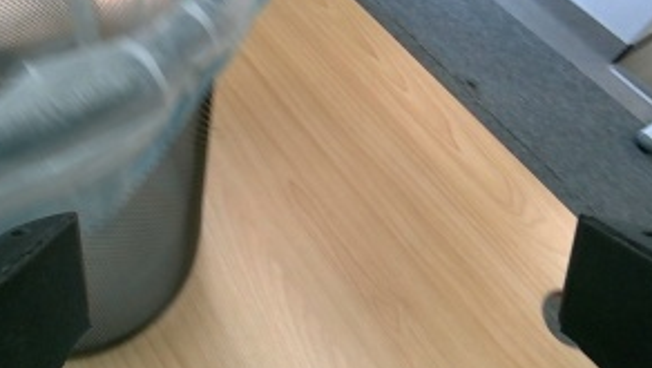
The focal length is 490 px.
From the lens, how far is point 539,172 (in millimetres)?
1339

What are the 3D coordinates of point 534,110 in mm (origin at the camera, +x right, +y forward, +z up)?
(596, 1467, 211)

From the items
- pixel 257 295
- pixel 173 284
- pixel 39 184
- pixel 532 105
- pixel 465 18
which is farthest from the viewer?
pixel 465 18

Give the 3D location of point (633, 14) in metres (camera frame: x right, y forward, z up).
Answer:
(0.919, 1.570, 0.510)

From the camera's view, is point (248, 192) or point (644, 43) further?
point (644, 43)

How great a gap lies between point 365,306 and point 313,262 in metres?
0.054

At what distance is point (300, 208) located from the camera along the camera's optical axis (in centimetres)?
42.3

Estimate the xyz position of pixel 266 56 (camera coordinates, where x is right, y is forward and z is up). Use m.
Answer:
(-0.063, 0.514, 0.134)

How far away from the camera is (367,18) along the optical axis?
578 millimetres

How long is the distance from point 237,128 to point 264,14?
0.167 m

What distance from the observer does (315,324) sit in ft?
1.214

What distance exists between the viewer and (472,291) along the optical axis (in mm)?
414

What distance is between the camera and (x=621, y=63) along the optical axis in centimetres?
163.5

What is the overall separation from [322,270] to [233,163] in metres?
0.126

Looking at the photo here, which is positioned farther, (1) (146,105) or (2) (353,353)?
(2) (353,353)

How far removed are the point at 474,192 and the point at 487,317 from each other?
12.0cm

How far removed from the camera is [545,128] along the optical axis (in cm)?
143.4

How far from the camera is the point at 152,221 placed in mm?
253

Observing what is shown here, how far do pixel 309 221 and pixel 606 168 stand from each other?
4.091 ft

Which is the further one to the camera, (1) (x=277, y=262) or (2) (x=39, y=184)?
(1) (x=277, y=262)

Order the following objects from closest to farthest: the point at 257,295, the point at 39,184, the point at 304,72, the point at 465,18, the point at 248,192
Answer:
1. the point at 39,184
2. the point at 257,295
3. the point at 248,192
4. the point at 304,72
5. the point at 465,18

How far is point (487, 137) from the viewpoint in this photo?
20.16 inches

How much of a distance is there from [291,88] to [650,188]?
1.274 m
